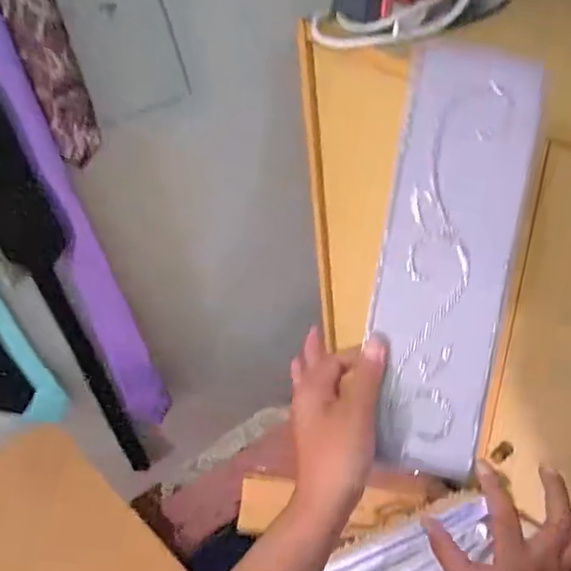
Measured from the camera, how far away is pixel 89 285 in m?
1.05

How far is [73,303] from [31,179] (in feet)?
0.67

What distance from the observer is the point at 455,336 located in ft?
1.29

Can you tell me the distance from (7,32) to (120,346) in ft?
1.66

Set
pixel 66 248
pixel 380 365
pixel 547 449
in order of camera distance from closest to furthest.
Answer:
pixel 380 365
pixel 547 449
pixel 66 248

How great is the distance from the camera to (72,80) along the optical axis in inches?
35.42

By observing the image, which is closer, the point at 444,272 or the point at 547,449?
the point at 444,272

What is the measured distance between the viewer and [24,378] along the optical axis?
108.1cm

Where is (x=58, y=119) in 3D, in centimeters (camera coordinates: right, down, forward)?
(-28.4, -20.2, 91.6)

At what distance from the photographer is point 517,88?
40.6cm

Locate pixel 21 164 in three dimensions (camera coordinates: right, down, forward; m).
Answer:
(-0.345, -0.147, 0.943)

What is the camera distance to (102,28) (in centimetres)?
94.6

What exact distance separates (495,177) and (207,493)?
745 mm

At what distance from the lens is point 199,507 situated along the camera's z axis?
93.1cm

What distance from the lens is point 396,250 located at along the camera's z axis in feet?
1.33

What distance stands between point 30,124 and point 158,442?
652 mm

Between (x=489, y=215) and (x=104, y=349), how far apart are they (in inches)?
34.84

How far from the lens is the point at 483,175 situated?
0.41 m

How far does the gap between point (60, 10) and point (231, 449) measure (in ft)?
2.17

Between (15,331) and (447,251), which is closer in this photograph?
(447,251)

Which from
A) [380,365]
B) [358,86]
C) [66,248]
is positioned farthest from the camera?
[66,248]

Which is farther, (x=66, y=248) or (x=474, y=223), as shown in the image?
(x=66, y=248)

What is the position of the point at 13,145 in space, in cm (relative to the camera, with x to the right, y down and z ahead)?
(-34.7, -16.9, 92.7)
